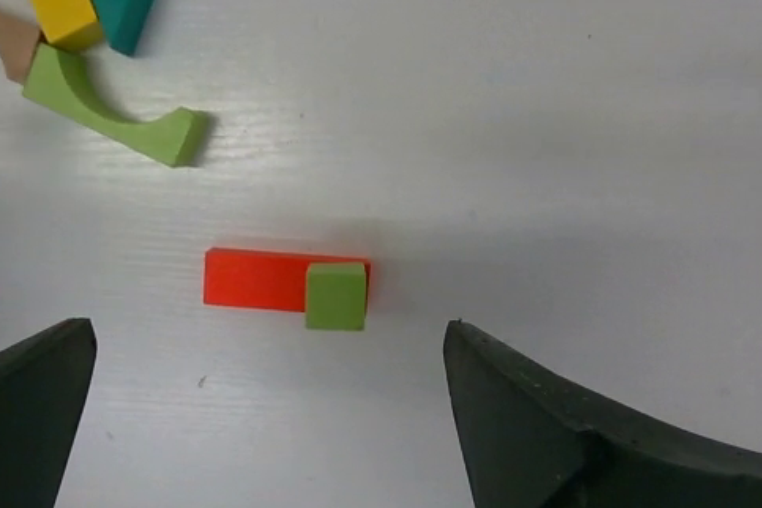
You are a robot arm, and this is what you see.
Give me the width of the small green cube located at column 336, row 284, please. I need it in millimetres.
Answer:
24 mm, roughly.
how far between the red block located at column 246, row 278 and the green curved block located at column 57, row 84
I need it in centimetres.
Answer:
Around 11.8 cm, point to point.
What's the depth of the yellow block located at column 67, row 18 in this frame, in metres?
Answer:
About 0.260 m.
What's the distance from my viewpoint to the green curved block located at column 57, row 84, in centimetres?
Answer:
About 26.6 cm.
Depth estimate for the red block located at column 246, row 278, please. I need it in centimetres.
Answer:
The depth is 28.3 cm.
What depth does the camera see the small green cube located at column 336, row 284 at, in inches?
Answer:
Around 10.0 in.
